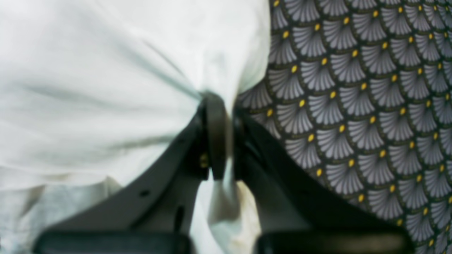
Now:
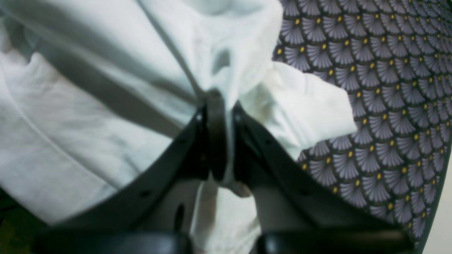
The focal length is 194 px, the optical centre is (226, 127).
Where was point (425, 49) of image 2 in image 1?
[435, 195]
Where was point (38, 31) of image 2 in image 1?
out of view
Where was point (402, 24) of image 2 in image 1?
[395, 163]
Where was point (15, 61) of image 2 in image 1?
out of view
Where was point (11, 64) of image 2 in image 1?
out of view
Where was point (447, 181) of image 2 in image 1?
out of view
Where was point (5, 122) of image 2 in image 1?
out of view
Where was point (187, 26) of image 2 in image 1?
out of view
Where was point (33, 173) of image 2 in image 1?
out of view
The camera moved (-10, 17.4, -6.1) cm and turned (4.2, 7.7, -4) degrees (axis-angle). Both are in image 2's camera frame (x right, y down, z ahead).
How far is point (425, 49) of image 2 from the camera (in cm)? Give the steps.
In image 1: (435, 195)
Lens distortion: too large to triangulate
Depth ≈ 23.3 cm
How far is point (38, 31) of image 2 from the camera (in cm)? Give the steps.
In image 1: out of view, so can't triangulate
Depth ≈ 12.4 cm
